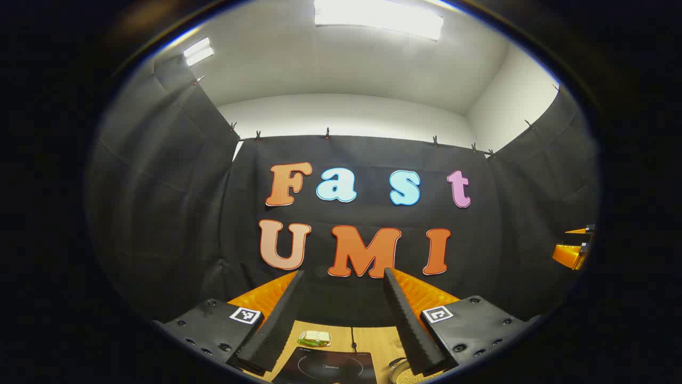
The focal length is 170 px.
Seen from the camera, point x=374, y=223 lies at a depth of 76.7 centimeters.
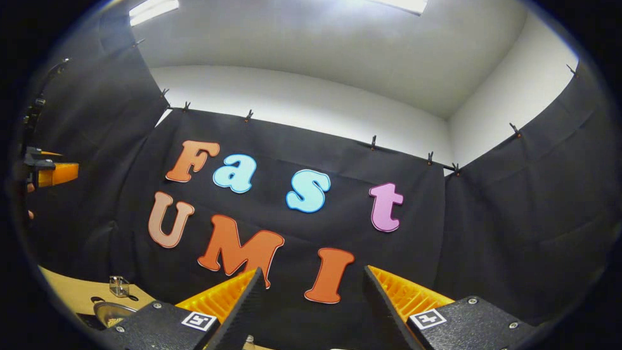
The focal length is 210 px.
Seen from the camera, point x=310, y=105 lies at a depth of 218.0 centimeters.
